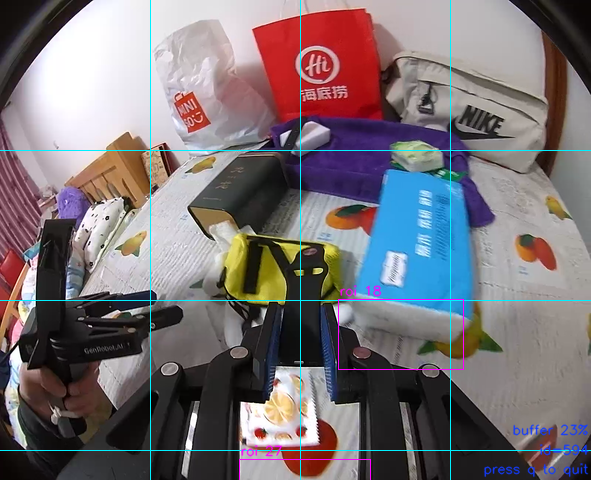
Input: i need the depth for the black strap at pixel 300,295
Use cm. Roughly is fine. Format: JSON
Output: {"answer_cm": 12}
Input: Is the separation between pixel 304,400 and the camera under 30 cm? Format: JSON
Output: {"answer": true}
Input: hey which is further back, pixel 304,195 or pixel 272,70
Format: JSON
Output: {"answer": "pixel 272,70"}
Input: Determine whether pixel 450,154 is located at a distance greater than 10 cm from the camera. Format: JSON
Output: {"answer": true}
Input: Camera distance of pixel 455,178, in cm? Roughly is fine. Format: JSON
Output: {"answer_cm": 23}
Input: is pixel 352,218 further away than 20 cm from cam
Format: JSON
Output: {"answer": true}
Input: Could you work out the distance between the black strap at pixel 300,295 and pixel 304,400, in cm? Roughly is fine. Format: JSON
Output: {"answer_cm": 10}
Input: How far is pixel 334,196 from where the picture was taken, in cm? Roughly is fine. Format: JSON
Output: {"answer_cm": 30}
